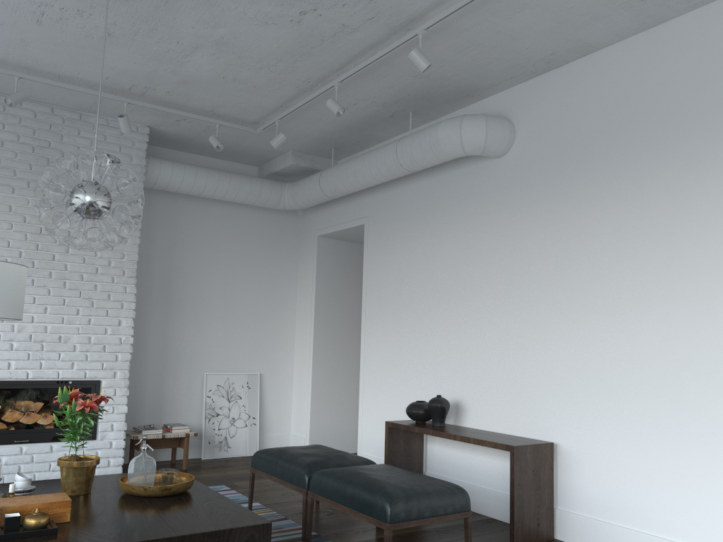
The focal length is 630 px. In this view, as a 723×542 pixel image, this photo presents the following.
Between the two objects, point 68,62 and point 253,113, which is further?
point 253,113

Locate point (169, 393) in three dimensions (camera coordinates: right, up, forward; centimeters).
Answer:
(-197, -126, 642)

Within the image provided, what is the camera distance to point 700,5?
362 centimetres

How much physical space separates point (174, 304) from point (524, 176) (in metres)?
3.83

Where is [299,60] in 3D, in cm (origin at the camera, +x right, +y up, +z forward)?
(-44, 150, 447)

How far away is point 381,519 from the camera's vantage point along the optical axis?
3.22 metres

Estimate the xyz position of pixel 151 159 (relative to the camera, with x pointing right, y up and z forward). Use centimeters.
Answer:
(-204, 109, 607)

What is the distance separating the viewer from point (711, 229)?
136 inches

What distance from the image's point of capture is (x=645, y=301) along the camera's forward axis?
12.3 feet

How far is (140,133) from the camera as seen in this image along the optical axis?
590cm

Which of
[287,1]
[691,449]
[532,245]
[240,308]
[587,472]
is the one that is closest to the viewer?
[691,449]

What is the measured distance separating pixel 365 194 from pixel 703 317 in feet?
11.8

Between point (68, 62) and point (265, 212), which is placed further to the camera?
point (265, 212)

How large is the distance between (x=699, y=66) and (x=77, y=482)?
13.5ft

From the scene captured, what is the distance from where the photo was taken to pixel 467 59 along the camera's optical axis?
4378 mm

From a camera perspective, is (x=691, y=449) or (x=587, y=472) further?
(x=587, y=472)

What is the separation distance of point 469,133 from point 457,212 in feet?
2.48

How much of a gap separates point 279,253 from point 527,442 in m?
3.98

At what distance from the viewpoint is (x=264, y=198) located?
672 centimetres

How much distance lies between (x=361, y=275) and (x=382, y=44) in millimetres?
3582

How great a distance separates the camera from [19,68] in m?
4.75

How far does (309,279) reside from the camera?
7.15 meters

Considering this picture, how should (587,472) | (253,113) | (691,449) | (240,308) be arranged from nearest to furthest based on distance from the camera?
1. (691,449)
2. (587,472)
3. (253,113)
4. (240,308)
